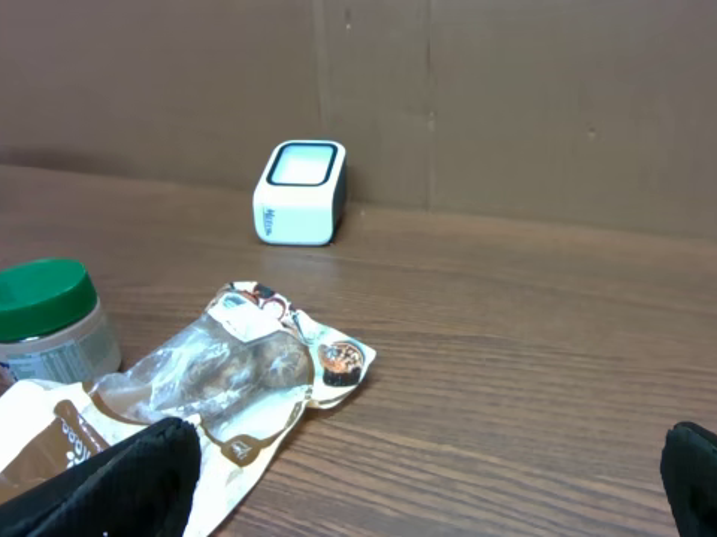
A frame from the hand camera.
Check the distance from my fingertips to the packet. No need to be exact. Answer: Around 26 cm
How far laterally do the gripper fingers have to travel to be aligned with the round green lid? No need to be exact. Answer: 25 cm to the left
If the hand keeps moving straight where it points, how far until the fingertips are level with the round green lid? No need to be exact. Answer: Around 19 cm
